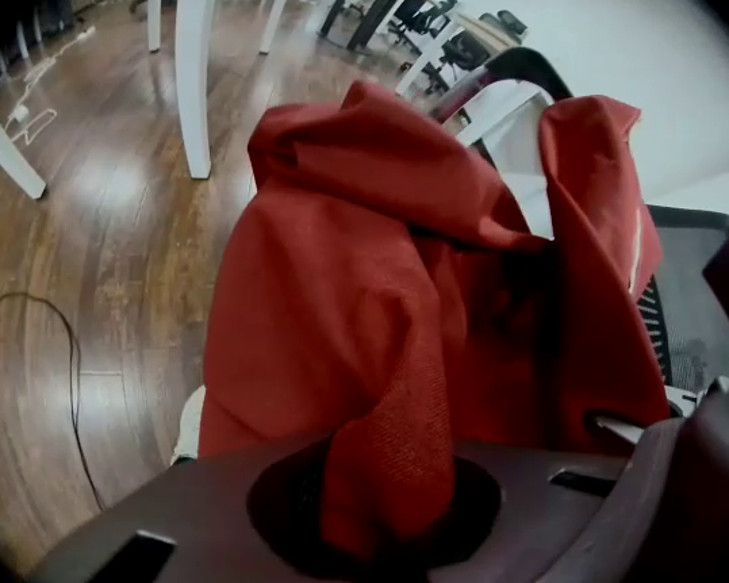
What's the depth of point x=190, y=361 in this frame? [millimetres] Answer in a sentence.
It's about 443 millimeters away.

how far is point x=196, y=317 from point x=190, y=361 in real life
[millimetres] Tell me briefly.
About 124 millimeters.

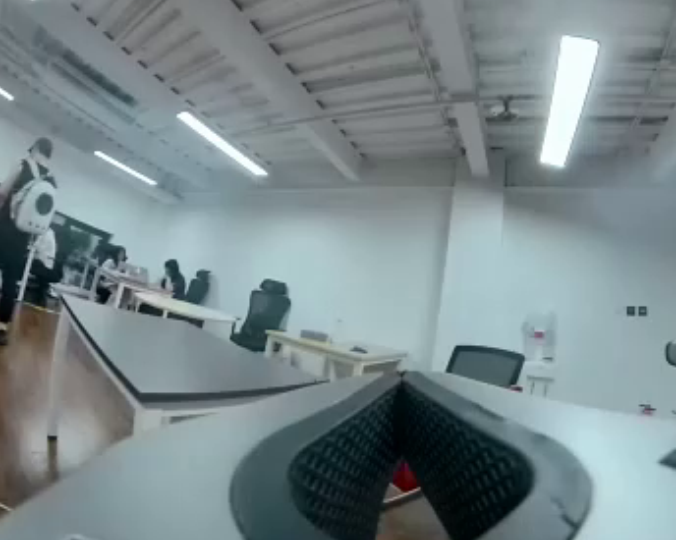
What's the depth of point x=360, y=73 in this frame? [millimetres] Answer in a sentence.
It's about 2128 millimeters away.

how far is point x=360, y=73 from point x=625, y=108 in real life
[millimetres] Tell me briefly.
About 2283 millimeters.

